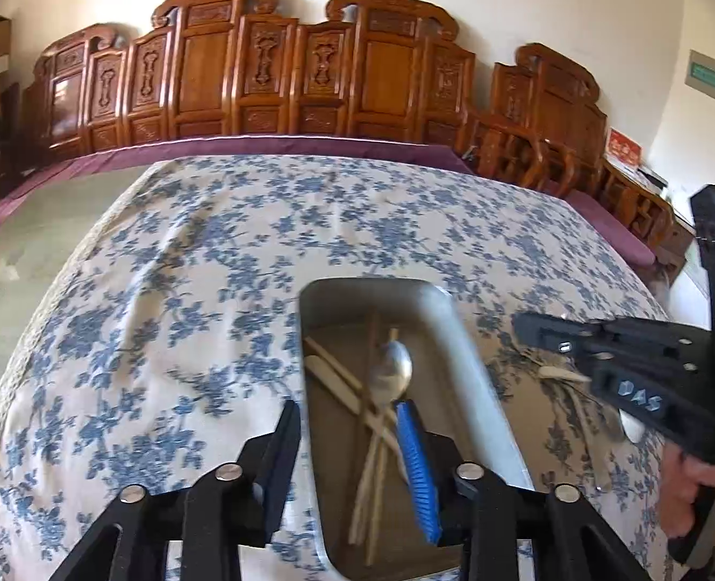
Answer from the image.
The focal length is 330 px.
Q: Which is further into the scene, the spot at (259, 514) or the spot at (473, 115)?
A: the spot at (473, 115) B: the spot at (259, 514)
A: A: the spot at (473, 115)
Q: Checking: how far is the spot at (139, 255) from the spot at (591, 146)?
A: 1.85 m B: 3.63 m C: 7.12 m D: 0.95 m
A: A: 1.85 m
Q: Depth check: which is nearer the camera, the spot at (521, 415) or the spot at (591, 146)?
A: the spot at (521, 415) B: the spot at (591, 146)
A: A: the spot at (521, 415)
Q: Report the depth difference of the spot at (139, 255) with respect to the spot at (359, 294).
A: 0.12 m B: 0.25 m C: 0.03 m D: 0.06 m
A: D: 0.06 m
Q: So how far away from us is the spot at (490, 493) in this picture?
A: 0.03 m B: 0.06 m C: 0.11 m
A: B: 0.06 m
